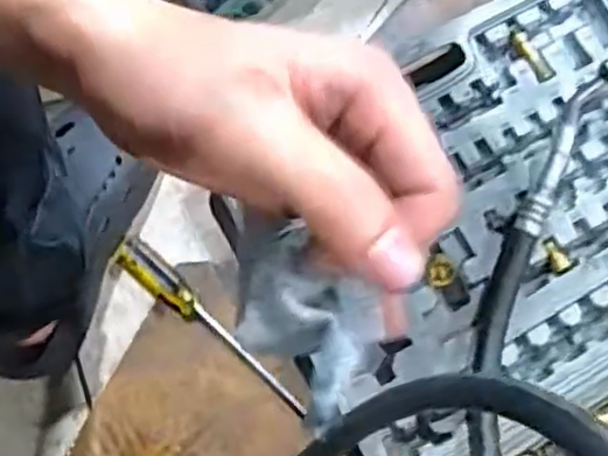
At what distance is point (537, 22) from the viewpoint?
768 mm

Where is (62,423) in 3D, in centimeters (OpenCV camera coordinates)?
(-21.3, 17.1, 69.9)

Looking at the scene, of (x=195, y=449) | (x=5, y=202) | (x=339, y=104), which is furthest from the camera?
(x=195, y=449)

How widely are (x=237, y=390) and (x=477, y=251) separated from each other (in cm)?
25.3

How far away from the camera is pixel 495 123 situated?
29.41 inches

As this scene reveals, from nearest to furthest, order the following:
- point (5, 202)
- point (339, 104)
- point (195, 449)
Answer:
point (339, 104), point (5, 202), point (195, 449)

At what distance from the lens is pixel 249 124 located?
0.18 m

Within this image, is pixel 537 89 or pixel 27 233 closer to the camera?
pixel 27 233

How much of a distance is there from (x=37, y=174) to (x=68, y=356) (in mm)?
208

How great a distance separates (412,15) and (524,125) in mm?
159

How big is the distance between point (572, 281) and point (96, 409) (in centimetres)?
44.6

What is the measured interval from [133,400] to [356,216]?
0.57 meters

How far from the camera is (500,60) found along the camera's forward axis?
75.5cm

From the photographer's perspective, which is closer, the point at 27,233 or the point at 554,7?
the point at 27,233

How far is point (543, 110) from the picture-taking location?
2.461ft

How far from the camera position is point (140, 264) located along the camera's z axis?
2.367ft

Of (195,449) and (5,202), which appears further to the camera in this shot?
(195,449)

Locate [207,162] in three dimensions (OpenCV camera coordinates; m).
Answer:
(-0.024, -0.016, 0.190)

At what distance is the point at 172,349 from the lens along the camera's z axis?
0.72 metres

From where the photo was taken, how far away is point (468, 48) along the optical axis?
0.75 m

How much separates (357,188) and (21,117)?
362mm

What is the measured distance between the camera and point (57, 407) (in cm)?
71.9

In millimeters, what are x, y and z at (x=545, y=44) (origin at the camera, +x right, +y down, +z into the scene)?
(246, -187, 767)
